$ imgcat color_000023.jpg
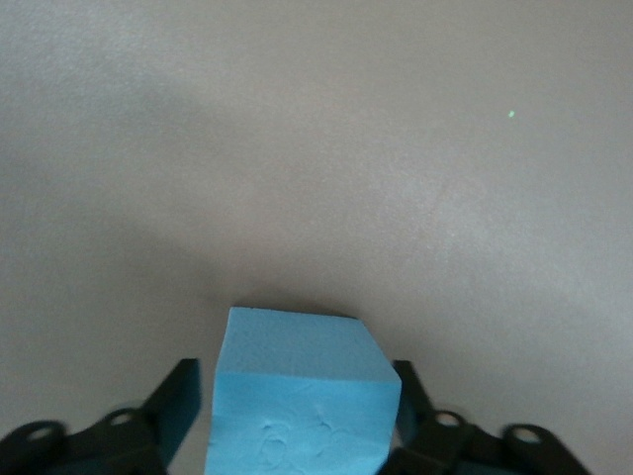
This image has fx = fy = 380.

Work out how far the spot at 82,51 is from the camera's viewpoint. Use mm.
143
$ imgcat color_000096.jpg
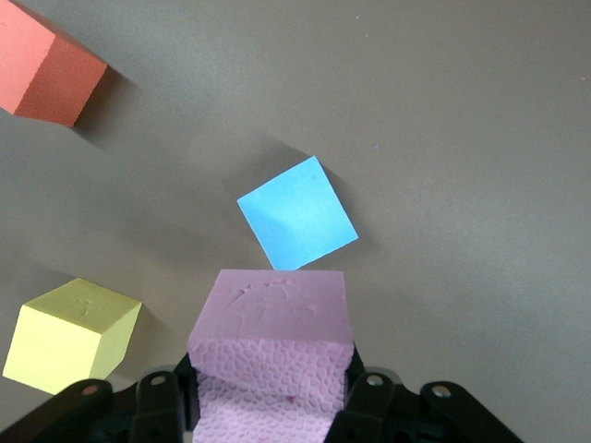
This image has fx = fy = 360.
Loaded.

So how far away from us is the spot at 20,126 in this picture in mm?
292
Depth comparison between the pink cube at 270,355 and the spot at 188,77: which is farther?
spot at 188,77
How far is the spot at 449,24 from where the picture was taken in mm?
264
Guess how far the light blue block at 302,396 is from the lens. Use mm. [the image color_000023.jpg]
116
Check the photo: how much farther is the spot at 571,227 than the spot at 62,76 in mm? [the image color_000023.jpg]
40
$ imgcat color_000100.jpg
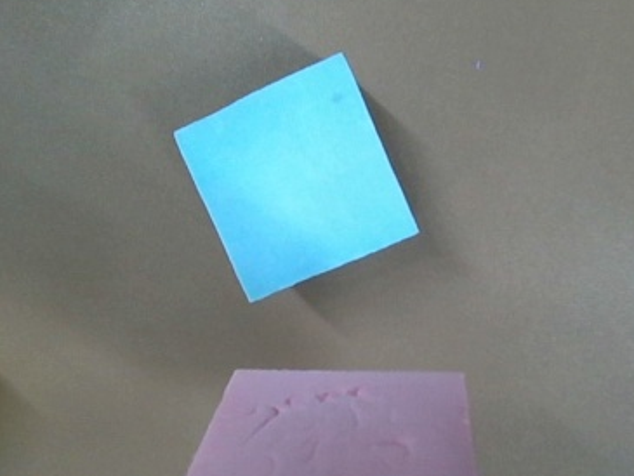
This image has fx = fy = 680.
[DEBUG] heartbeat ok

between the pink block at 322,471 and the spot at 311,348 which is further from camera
spot at 311,348
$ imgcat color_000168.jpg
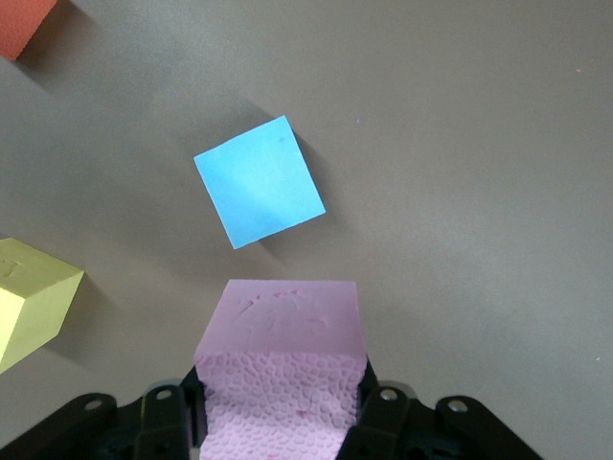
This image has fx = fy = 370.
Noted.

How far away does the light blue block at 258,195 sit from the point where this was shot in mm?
220
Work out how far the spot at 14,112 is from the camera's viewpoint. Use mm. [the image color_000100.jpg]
284
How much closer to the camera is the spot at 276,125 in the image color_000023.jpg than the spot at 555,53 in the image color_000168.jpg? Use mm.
102
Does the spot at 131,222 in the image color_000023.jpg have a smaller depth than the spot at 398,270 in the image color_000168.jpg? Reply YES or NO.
YES
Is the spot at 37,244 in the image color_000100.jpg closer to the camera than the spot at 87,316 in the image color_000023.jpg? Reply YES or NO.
NO
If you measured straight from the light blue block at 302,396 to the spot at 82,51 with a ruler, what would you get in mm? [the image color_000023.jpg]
148
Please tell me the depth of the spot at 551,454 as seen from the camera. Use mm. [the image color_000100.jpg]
275
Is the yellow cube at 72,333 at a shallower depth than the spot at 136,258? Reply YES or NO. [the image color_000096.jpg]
YES
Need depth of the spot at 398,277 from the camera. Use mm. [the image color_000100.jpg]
275
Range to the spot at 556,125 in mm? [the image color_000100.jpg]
261
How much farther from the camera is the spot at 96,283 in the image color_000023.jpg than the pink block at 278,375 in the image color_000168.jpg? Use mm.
34
